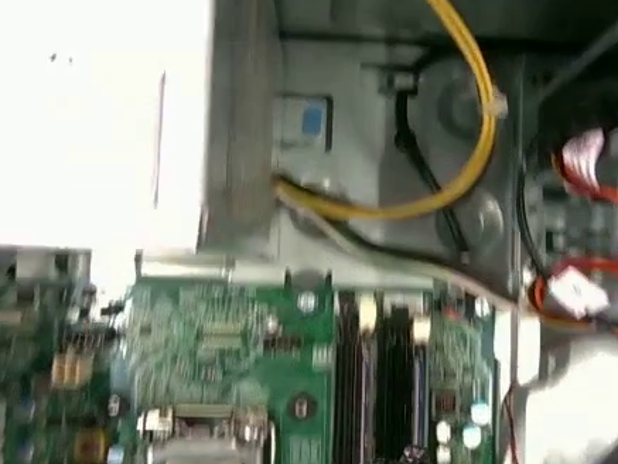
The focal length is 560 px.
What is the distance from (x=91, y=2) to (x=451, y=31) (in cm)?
10.8

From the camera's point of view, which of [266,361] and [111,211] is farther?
[266,361]

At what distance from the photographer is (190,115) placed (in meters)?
0.093

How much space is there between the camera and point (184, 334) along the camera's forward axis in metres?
0.232

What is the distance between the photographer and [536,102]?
0.786 ft

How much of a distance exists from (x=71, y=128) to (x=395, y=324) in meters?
0.157

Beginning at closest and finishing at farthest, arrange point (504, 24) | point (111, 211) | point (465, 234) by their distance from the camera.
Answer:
point (111, 211) → point (504, 24) → point (465, 234)

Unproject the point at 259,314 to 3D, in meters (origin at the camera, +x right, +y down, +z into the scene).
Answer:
(-0.020, 0.034, 0.232)

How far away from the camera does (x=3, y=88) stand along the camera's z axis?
0.308 feet

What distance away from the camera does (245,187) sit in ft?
0.461

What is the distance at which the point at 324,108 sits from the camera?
0.821ft

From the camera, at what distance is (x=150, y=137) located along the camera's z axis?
9.3cm

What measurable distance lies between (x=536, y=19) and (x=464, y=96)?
0.151 feet

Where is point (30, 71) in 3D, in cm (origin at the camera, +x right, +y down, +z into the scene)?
(-4.4, -2.5, 9.4)

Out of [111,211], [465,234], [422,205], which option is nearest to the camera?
[111,211]

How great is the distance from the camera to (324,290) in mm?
232

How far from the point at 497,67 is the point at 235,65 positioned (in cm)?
16.8

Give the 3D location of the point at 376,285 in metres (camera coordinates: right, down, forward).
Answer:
(0.029, 0.023, 0.239)

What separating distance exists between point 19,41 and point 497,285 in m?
0.198

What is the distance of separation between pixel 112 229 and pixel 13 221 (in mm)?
16

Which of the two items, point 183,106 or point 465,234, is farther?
point 465,234

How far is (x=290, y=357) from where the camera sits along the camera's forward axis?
230mm

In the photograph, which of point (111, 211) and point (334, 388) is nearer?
point (111, 211)
